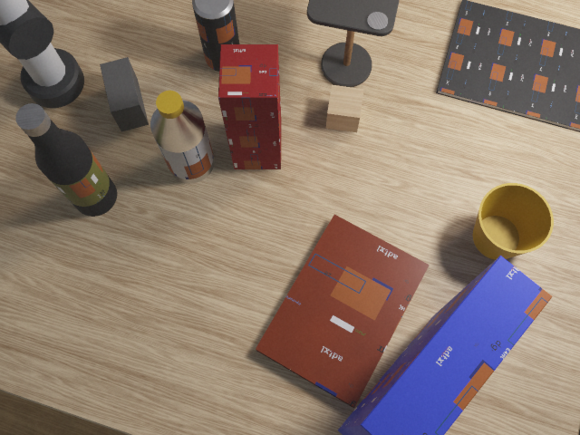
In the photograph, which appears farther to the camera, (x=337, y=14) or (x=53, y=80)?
(x=53, y=80)

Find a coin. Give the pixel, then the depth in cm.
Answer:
(377, 21), 77.4 cm

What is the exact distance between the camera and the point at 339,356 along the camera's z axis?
0.802 metres

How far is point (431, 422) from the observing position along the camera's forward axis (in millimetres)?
514

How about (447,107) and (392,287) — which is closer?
(392,287)

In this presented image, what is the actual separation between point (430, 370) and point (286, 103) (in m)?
0.512

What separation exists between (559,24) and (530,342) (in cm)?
47.3

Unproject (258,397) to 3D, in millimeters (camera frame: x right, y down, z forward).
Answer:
(-39, 222, 802)

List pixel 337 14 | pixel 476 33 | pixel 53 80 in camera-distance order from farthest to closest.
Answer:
pixel 476 33, pixel 53 80, pixel 337 14

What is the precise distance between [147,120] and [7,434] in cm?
103.6

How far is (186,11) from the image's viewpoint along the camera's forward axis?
38.81 inches

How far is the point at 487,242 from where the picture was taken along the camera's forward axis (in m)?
0.798

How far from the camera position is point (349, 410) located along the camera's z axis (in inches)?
31.37

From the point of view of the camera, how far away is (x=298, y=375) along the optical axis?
2.657ft

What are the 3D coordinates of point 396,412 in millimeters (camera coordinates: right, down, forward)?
(85, 155, 516)

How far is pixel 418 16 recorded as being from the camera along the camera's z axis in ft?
3.214

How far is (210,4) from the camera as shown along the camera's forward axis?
2.722ft

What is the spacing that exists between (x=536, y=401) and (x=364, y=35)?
560 millimetres

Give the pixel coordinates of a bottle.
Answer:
(182, 138)
